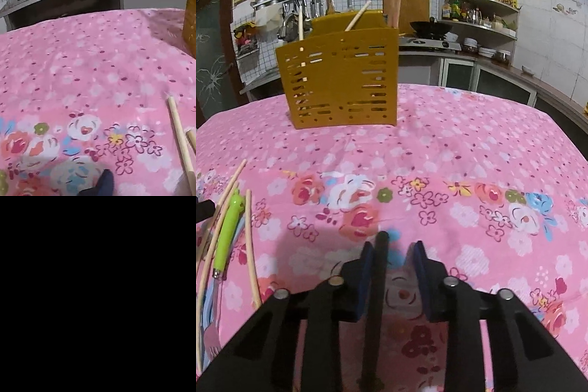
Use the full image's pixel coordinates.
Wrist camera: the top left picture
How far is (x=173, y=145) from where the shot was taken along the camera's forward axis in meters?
0.137

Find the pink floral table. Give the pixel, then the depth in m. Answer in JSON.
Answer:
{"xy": [65, 90], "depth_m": 0.208}

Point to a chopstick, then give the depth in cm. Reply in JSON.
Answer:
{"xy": [189, 167], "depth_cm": 12.0}

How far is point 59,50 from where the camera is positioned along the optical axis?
0.277 metres

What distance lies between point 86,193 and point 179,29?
281 millimetres

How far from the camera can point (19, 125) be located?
18.6 cm

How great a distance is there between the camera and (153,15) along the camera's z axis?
1.061ft

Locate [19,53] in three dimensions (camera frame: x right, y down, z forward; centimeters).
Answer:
(-14.0, -7.8, 30.6)

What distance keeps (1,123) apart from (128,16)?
277 mm

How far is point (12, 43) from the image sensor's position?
0.353 m

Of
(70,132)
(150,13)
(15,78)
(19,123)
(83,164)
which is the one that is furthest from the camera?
(150,13)

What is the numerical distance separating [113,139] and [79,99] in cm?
6.0

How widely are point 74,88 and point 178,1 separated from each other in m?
1.188

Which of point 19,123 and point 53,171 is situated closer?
point 53,171

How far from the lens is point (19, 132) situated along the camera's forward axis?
179mm

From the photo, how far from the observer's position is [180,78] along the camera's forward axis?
0.189 m

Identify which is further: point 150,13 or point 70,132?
point 150,13

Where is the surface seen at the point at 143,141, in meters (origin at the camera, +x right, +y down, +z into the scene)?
(0.036, 0.035, 0.146)

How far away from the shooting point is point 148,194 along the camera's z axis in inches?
4.51
